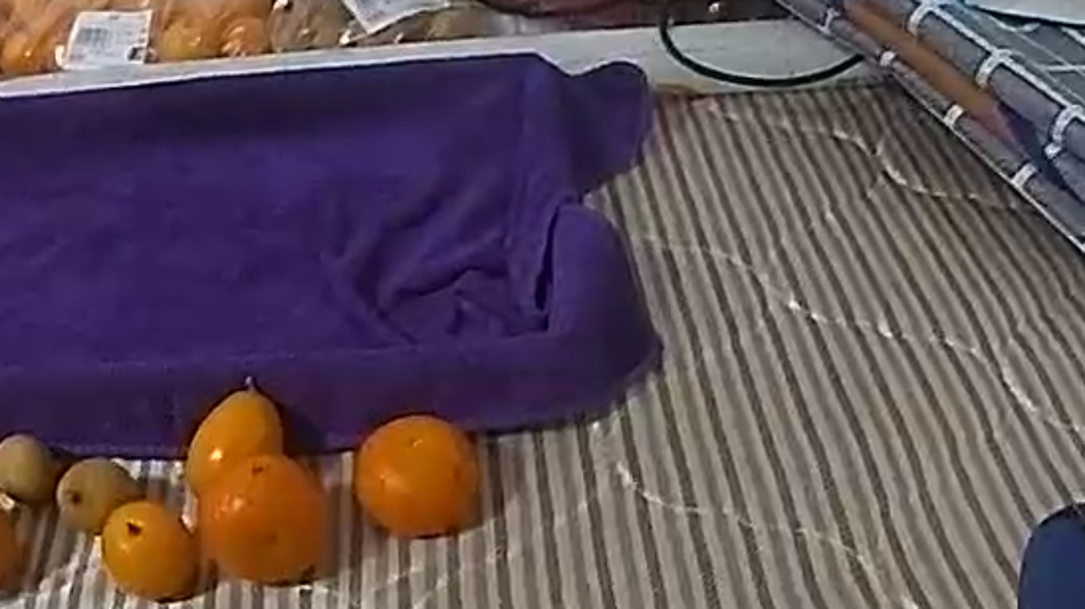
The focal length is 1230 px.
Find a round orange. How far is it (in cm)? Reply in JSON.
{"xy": [417, 469], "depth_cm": 37.9}
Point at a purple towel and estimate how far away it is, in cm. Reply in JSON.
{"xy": [76, 272], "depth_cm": 51.2}
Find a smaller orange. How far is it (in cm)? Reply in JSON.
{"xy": [153, 558], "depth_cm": 35.6}
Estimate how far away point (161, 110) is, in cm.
58.3
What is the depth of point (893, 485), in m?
0.387
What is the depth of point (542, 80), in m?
0.555
